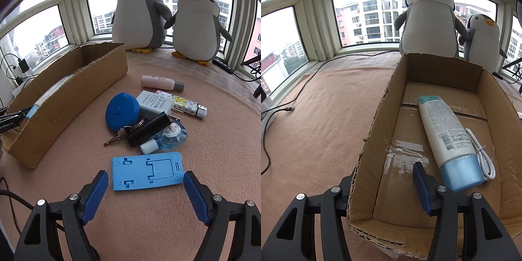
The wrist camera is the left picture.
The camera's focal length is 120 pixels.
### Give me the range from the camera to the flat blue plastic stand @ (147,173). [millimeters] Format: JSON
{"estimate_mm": 124}

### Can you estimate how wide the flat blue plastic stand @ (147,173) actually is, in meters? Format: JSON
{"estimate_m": 0.036}

